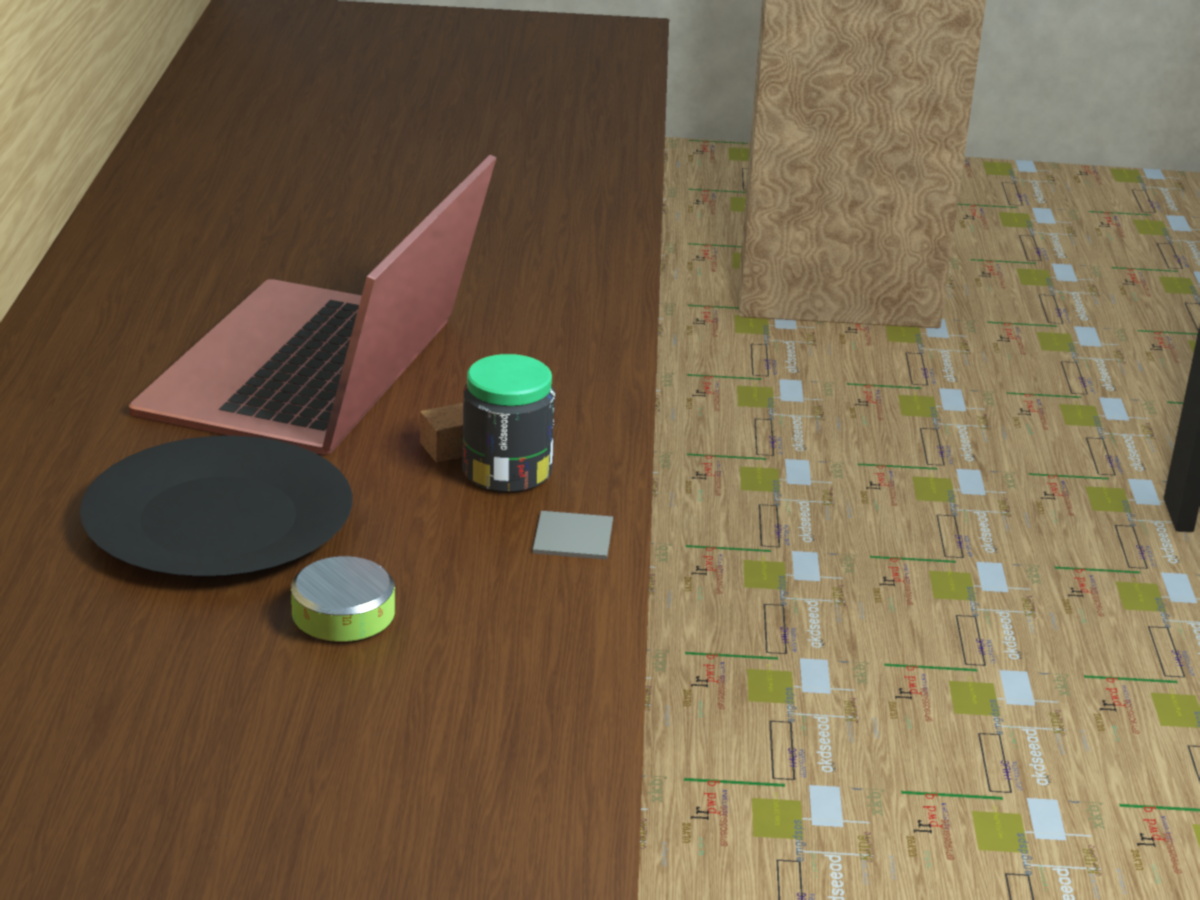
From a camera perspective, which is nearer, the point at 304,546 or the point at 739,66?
the point at 304,546

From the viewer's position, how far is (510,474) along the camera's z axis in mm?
1912

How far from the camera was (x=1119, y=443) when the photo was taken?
3799 millimetres

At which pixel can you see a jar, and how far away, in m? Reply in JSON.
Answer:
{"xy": [508, 423], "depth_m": 1.885}

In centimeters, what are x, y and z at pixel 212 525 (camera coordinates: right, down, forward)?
(-34.4, 6.7, 185.1)

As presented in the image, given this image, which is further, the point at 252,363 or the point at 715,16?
the point at 715,16

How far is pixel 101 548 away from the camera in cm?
181.9

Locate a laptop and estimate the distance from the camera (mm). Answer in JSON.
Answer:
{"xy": [307, 337], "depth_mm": 2156}

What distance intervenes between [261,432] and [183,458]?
0.085m

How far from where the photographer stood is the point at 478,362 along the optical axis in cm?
192.1

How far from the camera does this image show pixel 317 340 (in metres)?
2.153

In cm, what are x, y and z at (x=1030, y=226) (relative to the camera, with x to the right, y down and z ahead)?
(96.0, -49.8, 464.7)

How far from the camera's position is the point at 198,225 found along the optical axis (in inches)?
95.24

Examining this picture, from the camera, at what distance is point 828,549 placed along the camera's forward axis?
3442 mm

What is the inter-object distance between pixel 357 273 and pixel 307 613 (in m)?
0.706

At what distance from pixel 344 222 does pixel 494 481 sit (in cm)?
63.8

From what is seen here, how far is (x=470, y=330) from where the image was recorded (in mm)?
2215

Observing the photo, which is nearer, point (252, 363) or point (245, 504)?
point (245, 504)

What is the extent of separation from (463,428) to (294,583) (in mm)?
272
